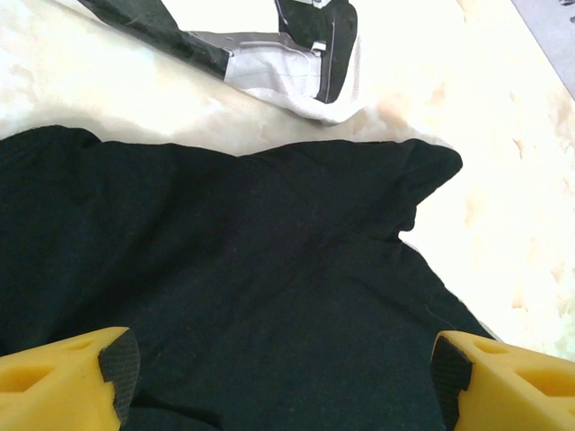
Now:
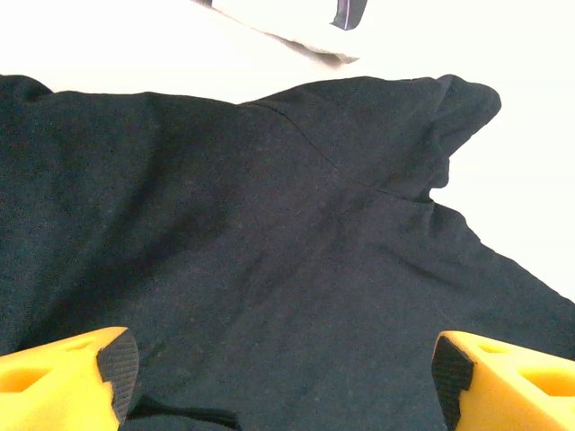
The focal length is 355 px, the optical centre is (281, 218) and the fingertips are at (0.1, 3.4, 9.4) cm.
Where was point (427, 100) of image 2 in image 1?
[393, 159]
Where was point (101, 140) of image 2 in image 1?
[132, 177]
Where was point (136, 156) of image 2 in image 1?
[157, 191]
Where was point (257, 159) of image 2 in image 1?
[251, 199]
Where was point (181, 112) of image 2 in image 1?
[195, 160]
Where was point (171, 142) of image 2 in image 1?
[184, 181]
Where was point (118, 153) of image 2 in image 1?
[143, 188]
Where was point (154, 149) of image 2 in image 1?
[172, 186]
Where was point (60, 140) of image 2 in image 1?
[103, 176]
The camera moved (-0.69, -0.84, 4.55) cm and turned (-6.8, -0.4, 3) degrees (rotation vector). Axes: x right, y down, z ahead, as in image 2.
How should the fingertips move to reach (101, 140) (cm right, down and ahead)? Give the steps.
Same point in image 1: (132, 177)
Lens distortion: small
Corrected for the turn = (132, 177) rotated by (6.8, 0.4, -3) degrees = (129, 142)
Disparity in x = 129 - 101 = 28 px
Pixels from centre = 129 - 281 = -152 px
Depth = (focal length * move right - pixels from centre * move ahead) / disparity = (355 * (-0.69) - (-152) * 4.55) / 28 = (-244.95 - (-691.6)) / 28 = 446.65 / 28 = 16.0 cm
Right of the camera = (x - centre x) * depth / focal length = (101 - 281) * 16.0 / 355 = -8.1 cm
Down from the camera = (y - centre y) * depth / focal length = (140 - 218) * 16.0 / 355 = -3.5 cm
From the fingertips = (right, down, depth) - fingertips = (-8.1, -3.5, 16.0) - (0.1, 3.4, 9.4) = (-8.2, -6.9, 6.6) cm
Would closing now pinch that exact spot? no
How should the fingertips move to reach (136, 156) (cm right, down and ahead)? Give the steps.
Same point in image 1: (157, 191)
Lens distortion: small
Corrected for the turn = (157, 191) rotated by (6.8, 0.4, -3) degrees = (156, 155)
Disparity in x = 156 - 136 = 20 px
Pixels from centre = 156 - 281 = -125 px
Depth = (focal length * move right - pixels from centre * move ahead) / disparity = (355 * (-0.69) - (-125) * 4.55) / 20 = (-244.95 - (-568.75)) / 20 = 323.8 / 20 = 16.2 cm
Right of the camera = (x - centre x) * depth / focal length = (136 - 281) * 16.2 / 355 = -6.6 cm
Down from the camera = (y - centre y) * depth / focal length = (156 - 218) * 16.2 / 355 = -2.8 cm
From the fingertips = (right, down, depth) - fingertips = (-6.6, -2.8, 16.2) - (0.1, 3.4, 9.4) = (-6.7, -6.2, 6.8) cm
Would closing now pinch that exact spot? no
